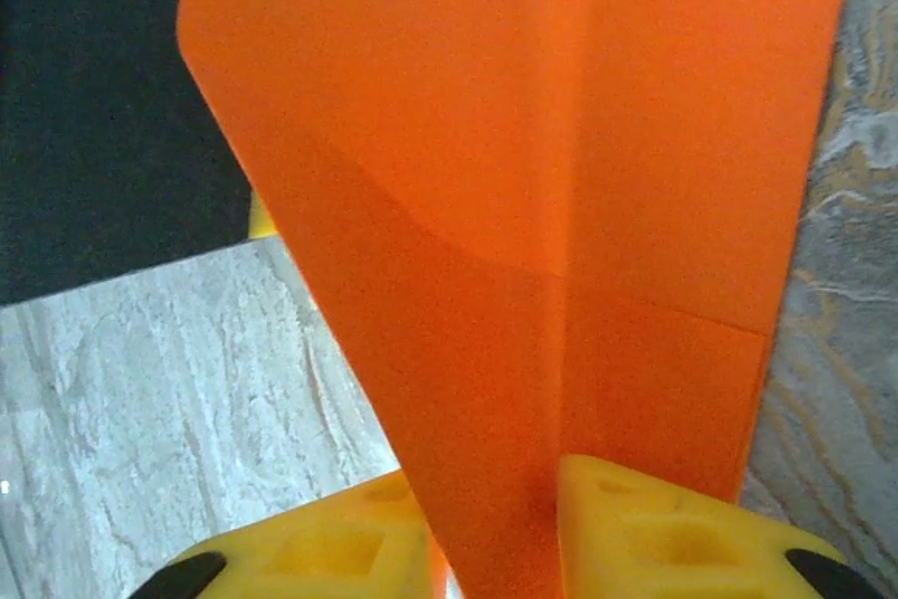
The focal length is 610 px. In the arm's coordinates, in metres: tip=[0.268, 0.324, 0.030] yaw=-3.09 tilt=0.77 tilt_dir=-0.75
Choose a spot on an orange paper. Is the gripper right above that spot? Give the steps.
Orange paper: at (515, 110)
Spot straight below the gripper: (505, 487)
Offset right in the image ≈ 0.003 m
Offset up in the image ≈ 0.059 m
Image right, in the arm's axes = (cos(yaw), sin(yaw)) = (cos(-3.09), sin(-3.09)) = (-0.999, -0.052)
Image up, in the arm's axes = (-sin(yaw), cos(yaw)) = (0.052, -0.999)
Move = offset right × image right + offset up × image up = 0.003 × (-0.999, -0.052) + 0.059 × (0.052, -0.999) = (0.000, -0.059) m
Target = tip + move = (0.268, 0.324) + (0.000, -0.059) = (0.268, 0.265) m
Length of the move = √(0.000² + (-0.059)²) = 0.059 m
Lined up (within 0.02 m)? 0.059 ≥ 0.02, so no
